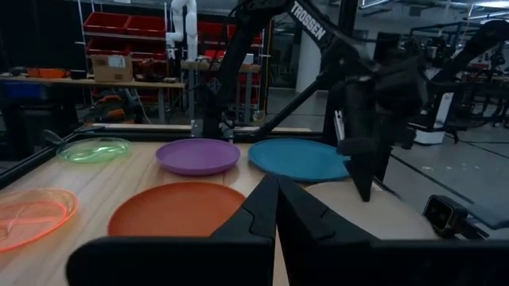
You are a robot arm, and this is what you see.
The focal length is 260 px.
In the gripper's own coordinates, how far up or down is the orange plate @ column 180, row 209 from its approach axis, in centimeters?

down by 18.9

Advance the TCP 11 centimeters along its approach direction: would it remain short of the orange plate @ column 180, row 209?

Yep

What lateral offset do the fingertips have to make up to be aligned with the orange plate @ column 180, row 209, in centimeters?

left by 13.6

